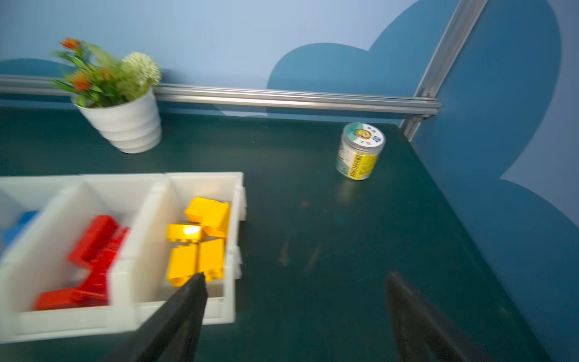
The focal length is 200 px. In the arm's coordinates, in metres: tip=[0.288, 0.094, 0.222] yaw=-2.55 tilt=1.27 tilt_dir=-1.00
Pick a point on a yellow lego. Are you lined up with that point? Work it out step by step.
Yellow lego: at (184, 254)
Where the gripper would land if it went straight down: (277, 351)
Gap right in the image ≈ -0.135 m
Gap up in the image ≈ 0.093 m
Image right, in the arm's axes = (cos(yaw), sin(yaw)) = (cos(-2.55), sin(-2.55)) = (-0.830, -0.558)
Image up, in the arm's axes = (-sin(yaw), cos(yaw)) = (0.558, -0.830)
Move = gap right × image right + gap up × image up = -0.135 × (-0.830, -0.558) + 0.093 × (0.558, -0.830) = (0.164, -0.002) m
Goal = tip + move = (0.288, 0.094) + (0.164, -0.002) = (0.452, 0.092) m
Distance to move = √(0.164² + (-0.002)²) = 0.164 m
Lined up (within 0.02 m)? 0.164 ≥ 0.02, so no
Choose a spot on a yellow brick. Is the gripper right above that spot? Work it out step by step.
Yellow brick: at (188, 233)
Where the gripper would land if it went straight down: (277, 351)
Gap right in the image ≈ -0.139 m
Gap up in the image ≈ 0.123 m
Image right, in the arm's axes = (cos(yaw), sin(yaw)) = (cos(-2.55), sin(-2.55)) = (-0.830, -0.558)
Image up, in the arm's axes = (-sin(yaw), cos(yaw)) = (0.558, -0.830)
Move = gap right × image right + gap up × image up = -0.139 × (-0.830, -0.558) + 0.123 × (0.558, -0.830) = (0.184, -0.025) m
Goal = tip + move = (0.288, 0.094) + (0.184, -0.025) = (0.472, 0.069) m
Distance to move = √(0.184² + (-0.025)²) = 0.186 m
Lined up (within 0.02 m)? 0.186 ≥ 0.02, so no
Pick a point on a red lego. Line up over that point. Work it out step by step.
Red lego: at (103, 228)
Where the gripper would land if it went straight down: (277, 351)
Gap right in the image ≈ -0.265 m
Gap up in the image ≈ 0.129 m
Image right, in the arm's axes = (cos(yaw), sin(yaw)) = (cos(-2.55), sin(-2.55)) = (-0.830, -0.558)
Image up, in the arm's axes = (-sin(yaw), cos(yaw)) = (0.558, -0.830)
Move = gap right × image right + gap up × image up = -0.265 × (-0.830, -0.558) + 0.129 × (0.558, -0.830) = (0.292, 0.041) m
Goal = tip + move = (0.288, 0.094) + (0.292, 0.041) = (0.580, 0.135) m
Distance to move = √(0.292² + 0.041²) = 0.295 m
Lined up before moving (within 0.02 m)? 0.295 ≥ 0.02, so no
